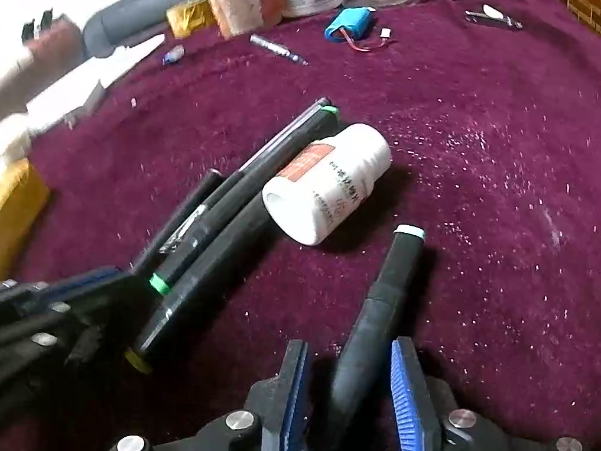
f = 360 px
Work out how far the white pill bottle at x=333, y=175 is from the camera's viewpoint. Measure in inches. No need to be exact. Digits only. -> 6
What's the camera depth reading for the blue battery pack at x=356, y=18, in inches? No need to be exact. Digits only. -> 12
